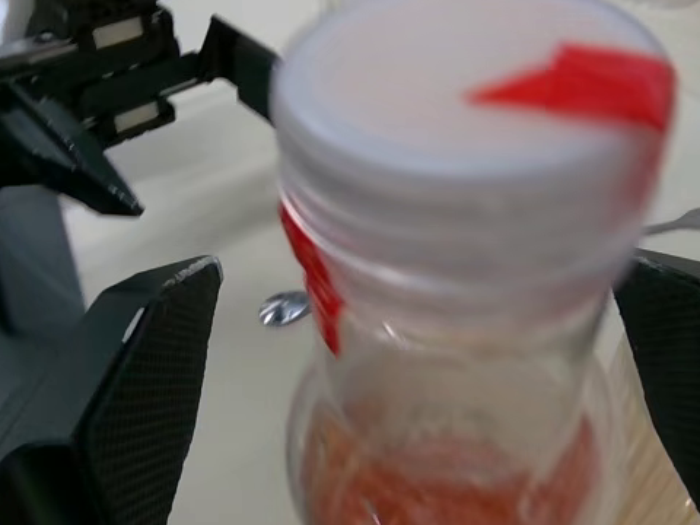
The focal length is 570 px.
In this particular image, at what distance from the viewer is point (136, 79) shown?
0.216 m

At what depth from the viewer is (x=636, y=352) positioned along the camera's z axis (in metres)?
0.089

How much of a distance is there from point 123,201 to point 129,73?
0.082 meters

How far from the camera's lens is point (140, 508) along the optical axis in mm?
69

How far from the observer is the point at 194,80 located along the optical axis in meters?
0.234

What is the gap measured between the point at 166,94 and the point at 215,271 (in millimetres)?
156

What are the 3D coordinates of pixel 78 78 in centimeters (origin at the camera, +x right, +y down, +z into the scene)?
(-9.5, -6.5, 19.8)

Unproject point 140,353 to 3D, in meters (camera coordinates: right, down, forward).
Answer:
(-0.025, 0.011, 0.069)

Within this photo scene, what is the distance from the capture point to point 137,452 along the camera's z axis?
68 mm

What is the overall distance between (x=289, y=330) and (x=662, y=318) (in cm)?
20.6

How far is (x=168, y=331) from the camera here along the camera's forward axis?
0.078 metres

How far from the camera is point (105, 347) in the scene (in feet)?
0.217

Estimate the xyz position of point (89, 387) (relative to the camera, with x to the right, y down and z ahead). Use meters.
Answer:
(-0.027, 0.013, 0.061)

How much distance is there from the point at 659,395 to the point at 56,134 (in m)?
0.165

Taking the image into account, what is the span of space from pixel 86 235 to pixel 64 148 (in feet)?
0.615

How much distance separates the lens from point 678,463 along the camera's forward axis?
0.080 m

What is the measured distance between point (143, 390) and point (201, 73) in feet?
0.625

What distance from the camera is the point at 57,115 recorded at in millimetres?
172
